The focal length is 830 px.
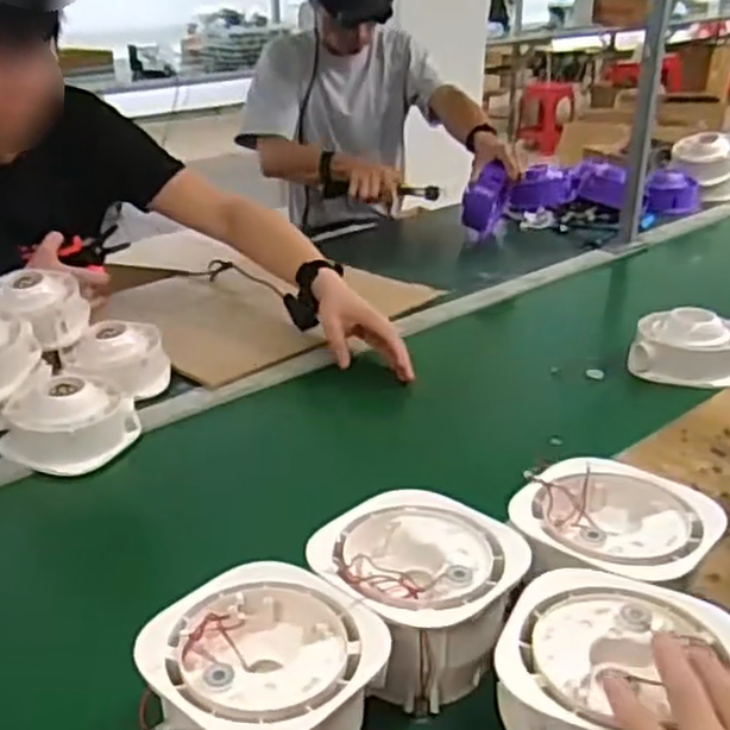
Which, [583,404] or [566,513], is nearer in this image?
[566,513]

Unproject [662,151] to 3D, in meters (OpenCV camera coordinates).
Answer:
(0.721, -0.515, 2.132)

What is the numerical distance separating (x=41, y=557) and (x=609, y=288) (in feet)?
3.807

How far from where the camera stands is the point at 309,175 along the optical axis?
1779 mm

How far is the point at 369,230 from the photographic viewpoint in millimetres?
2164

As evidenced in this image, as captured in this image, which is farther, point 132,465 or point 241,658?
point 132,465

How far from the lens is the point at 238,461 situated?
1.119 meters

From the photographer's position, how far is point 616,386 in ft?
3.655

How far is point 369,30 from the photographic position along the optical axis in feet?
6.129

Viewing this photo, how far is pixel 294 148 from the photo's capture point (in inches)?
69.61

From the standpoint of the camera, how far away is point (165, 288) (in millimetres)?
1412

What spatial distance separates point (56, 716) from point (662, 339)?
91.7 cm

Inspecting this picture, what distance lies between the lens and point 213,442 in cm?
110.8

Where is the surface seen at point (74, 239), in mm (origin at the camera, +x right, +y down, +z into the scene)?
(-436, -187, 1233)

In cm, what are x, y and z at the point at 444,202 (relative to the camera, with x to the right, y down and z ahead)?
(20.1, -41.8, 222.2)

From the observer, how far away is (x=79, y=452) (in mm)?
858

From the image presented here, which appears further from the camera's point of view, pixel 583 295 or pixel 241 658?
pixel 583 295

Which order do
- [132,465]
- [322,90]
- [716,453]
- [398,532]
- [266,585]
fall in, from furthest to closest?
[322,90] → [132,465] → [716,453] → [398,532] → [266,585]

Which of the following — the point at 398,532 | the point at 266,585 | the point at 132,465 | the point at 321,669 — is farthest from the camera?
the point at 132,465

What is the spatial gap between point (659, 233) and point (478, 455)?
89.0cm

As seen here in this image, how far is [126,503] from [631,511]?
64.9cm

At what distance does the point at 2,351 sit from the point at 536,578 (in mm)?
648

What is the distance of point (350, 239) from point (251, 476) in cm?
115.8
